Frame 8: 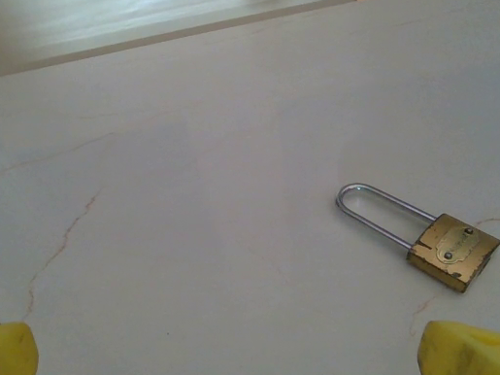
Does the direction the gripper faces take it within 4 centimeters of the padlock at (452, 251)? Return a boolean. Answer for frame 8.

False

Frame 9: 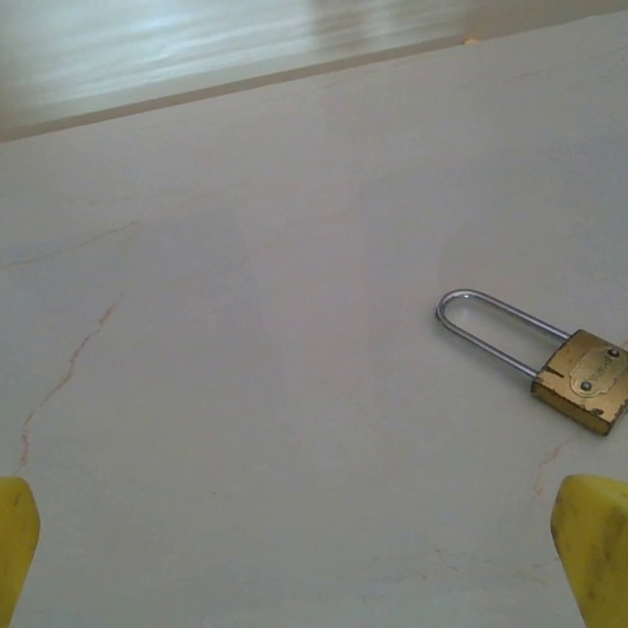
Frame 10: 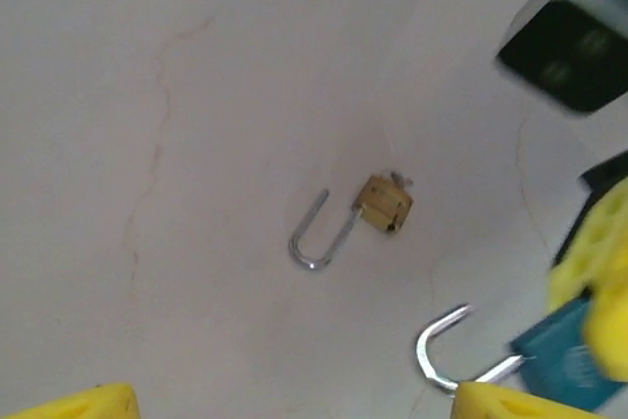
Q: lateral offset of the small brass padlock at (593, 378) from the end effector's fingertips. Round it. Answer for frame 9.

Close to 10 centimeters right.

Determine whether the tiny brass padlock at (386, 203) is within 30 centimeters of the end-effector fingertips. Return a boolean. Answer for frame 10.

True

